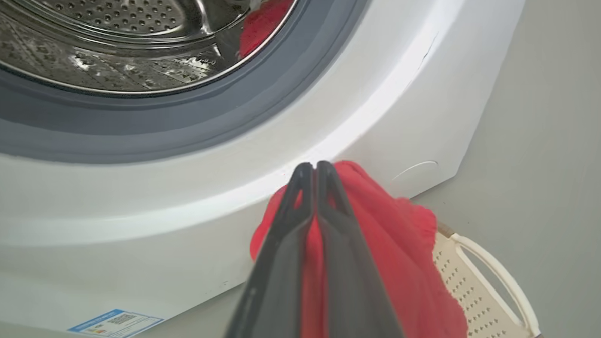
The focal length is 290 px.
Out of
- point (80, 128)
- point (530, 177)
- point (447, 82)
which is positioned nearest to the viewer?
point (80, 128)

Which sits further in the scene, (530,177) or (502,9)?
(530,177)

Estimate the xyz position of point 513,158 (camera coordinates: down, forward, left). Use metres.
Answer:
(-0.018, 0.517, -0.395)

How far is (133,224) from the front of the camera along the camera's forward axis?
0.298m

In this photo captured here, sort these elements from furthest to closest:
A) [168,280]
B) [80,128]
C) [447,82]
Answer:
[168,280]
[447,82]
[80,128]

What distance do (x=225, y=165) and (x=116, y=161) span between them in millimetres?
90

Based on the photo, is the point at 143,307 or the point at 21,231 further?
the point at 143,307

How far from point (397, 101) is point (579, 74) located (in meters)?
0.612

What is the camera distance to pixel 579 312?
1.207 ft

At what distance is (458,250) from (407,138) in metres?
0.144

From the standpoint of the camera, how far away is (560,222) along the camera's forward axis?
1.432 feet

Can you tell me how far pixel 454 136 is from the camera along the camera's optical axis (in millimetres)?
385

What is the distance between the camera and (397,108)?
0.292 m

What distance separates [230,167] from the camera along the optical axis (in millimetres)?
301

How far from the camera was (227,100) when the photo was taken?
26.6 centimetres

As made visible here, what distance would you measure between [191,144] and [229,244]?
0.515 ft

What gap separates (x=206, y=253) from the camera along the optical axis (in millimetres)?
367

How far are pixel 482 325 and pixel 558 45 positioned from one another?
0.701 m

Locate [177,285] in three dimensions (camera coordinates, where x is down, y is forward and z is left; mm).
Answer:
(151, 403, 160)

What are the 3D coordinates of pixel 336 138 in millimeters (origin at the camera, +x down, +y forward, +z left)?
(-33, 312, -39)

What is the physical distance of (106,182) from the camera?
262 mm

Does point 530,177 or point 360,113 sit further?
point 530,177

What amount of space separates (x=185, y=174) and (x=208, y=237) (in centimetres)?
9.2
